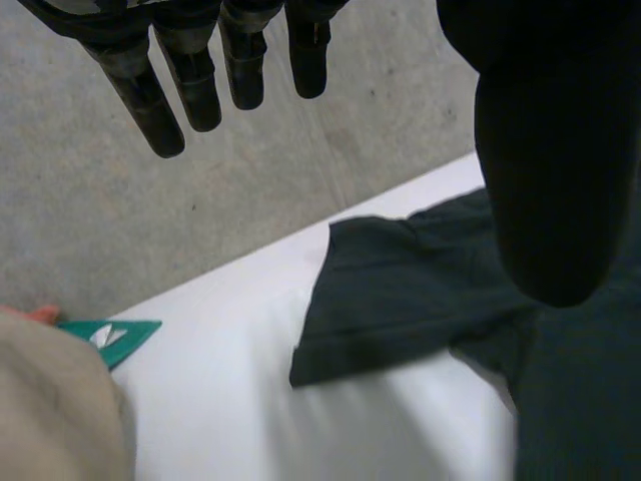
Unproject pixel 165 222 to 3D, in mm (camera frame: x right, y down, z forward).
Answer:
(-227, -30, 572)

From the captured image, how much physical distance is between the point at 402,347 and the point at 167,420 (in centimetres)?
20.9

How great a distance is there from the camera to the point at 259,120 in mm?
555

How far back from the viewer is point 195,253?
0.597 meters

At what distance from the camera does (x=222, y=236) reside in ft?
1.966

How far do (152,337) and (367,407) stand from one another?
32.2 centimetres

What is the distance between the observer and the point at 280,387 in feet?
1.044

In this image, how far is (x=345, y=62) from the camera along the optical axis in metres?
0.557

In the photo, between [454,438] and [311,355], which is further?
[311,355]

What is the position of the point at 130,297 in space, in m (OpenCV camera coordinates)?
(-0.291, 0.081, 0.596)

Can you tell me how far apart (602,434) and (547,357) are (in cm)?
5.1

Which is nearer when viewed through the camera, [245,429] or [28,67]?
[245,429]

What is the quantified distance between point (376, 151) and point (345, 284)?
11.35 inches

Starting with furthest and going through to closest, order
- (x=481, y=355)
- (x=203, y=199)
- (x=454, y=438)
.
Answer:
(x=203, y=199)
(x=481, y=355)
(x=454, y=438)

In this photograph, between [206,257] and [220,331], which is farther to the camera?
[206,257]

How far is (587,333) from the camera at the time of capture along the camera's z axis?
24.8 centimetres

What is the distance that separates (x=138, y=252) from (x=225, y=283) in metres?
0.145

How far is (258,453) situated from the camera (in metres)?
0.268

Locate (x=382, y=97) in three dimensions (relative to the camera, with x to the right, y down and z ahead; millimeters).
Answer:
(91, -219, 587)

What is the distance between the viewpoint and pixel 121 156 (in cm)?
52.8

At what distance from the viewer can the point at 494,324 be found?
0.945 ft

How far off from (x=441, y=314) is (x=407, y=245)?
116mm

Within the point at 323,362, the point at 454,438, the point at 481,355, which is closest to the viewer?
the point at 454,438
